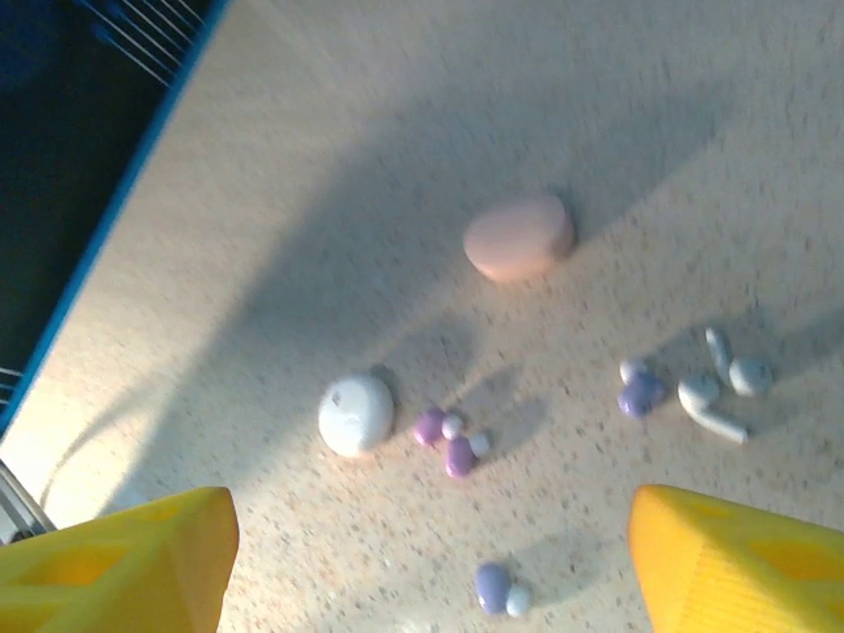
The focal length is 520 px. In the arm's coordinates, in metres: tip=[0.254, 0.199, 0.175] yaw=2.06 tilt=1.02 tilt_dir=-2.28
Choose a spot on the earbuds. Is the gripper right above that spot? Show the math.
Earbuds: at (459, 460)
Going straight down, the gripper lands at: (629, 547)
Offset right in the image ≈ -0.073 m
Offset up in the image ≈ 0.042 m
Image right, in the arm's axes = (cos(yaw), sin(yaw)) = (cos(2.06), sin(2.06)) = (-0.470, 0.883)
Image up, in the arm's axes = (-sin(yaw), cos(yaw)) = (-0.883, -0.470)
Move = offset right · image right + offset up · image up = -0.073 · (-0.470, 0.883) + 0.042 · (-0.883, -0.470) = (-0.003, -0.084) m
Target = tip + move = (0.254, 0.199) + (-0.003, -0.084) = (0.251, 0.115) m
Distance to move = √((-0.003)² + (-0.084)²) = 0.084 m
Lined up (within 0.02 m)? 0.084 ≥ 0.02, so no
